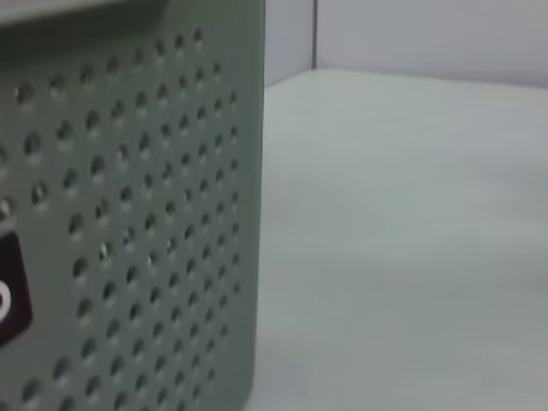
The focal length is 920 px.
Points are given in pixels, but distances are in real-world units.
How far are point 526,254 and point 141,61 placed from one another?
0.984 ft

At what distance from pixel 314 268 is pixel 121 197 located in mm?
241

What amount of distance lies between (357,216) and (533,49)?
14.28 inches

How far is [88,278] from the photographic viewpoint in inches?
8.05

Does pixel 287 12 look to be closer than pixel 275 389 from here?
No

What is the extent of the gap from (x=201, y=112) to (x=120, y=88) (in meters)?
0.043

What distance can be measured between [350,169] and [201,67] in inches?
13.99

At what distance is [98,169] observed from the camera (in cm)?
20.6

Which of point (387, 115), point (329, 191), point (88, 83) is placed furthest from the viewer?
point (387, 115)

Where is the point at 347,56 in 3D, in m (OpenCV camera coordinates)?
(0.069, -0.138, 0.867)

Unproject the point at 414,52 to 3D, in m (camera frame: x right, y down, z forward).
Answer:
(0.126, -0.137, 0.841)

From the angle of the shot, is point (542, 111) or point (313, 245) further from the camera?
point (542, 111)

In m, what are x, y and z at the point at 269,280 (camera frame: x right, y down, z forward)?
(-0.002, 0.036, 0.437)

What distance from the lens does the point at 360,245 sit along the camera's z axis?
0.476 m

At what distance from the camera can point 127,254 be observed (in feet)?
0.717

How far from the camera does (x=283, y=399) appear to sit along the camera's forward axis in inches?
13.26

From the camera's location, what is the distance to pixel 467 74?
82.8cm

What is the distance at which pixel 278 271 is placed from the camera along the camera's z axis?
44.6 cm

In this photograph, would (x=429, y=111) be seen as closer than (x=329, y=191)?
No

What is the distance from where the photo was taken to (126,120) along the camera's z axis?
21.2 cm

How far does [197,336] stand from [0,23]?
0.125 meters

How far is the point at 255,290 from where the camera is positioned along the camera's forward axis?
0.305 m

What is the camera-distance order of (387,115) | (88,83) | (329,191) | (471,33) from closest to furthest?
(88,83)
(329,191)
(387,115)
(471,33)
